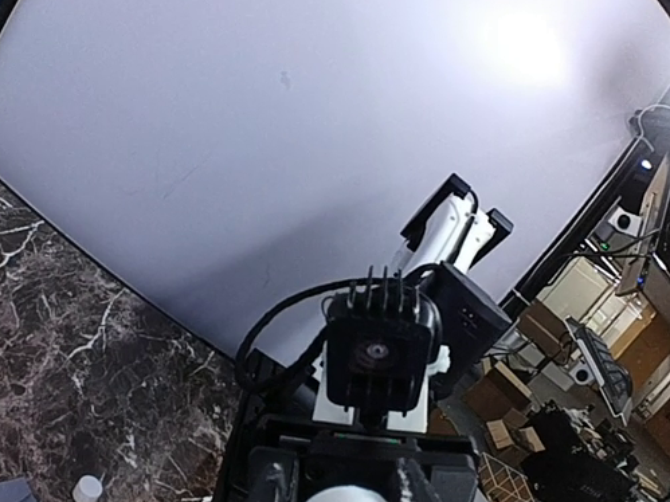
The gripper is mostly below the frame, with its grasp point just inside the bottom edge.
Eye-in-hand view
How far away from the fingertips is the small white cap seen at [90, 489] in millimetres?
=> 370 mm
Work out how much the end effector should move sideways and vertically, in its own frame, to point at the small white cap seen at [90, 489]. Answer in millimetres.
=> 221 mm left, then 257 mm down
